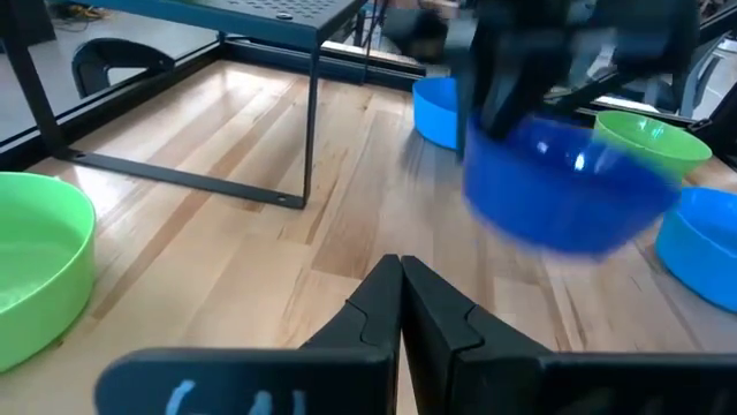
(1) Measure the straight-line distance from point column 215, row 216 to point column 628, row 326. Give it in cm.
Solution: 29.9 cm
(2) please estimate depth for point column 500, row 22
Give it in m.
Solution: 0.230 m
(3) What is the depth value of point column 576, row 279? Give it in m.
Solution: 0.279 m
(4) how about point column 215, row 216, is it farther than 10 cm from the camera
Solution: Yes
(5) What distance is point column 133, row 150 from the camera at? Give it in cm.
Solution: 32.5 cm
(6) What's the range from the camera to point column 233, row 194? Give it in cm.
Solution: 29.6 cm
